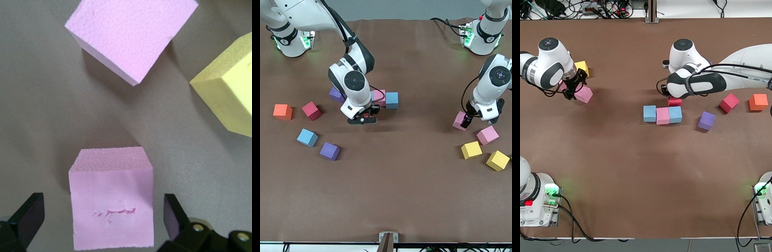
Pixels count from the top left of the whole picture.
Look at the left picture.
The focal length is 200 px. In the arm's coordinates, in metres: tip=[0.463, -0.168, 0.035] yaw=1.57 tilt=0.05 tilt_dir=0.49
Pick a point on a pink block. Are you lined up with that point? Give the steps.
Pink block: pixel (111, 199)
Going straight down, the gripper lands at: (103, 205)
Gap right in the picture ≈ 0.006 m
Gap up in the picture ≈ 0.014 m
Picture right, in the arm's axes = (cos(yaw), sin(yaw)) = (cos(1.57), sin(1.57)) = (0.001, 1.000)
Picture up, in the arm's axes = (-sin(yaw), cos(yaw)) = (-1.000, 0.001)
Move = gap right · picture right + gap up · picture up = 0.006 · (0.001, 1.000) + 0.014 · (-1.000, 0.001) = (-0.014, 0.006) m
Target = tip + move = (0.463, -0.168) + (-0.014, 0.006) = (0.449, -0.162) m
Distance to move = √((-0.014)² + 0.006²) = 0.015 m
Lined up (within 0.02 m)? 0.015 < 0.02, so yes
